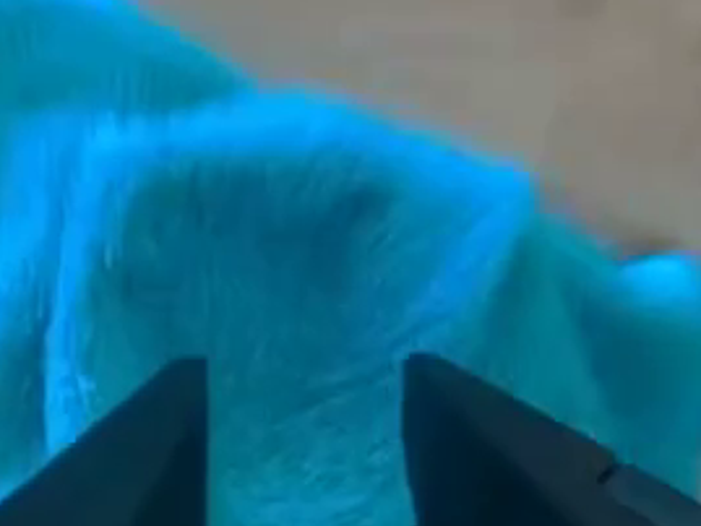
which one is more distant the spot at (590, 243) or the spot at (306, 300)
The spot at (590, 243).
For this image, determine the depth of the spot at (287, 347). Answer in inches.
5.2 in.
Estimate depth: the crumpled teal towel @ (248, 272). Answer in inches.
5.0 in.
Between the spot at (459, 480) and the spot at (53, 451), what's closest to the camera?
The spot at (459, 480).
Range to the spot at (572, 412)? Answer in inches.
6.6 in.
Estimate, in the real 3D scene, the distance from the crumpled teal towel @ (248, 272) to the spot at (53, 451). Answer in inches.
1.9 in.
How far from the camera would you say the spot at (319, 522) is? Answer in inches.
5.8 in.
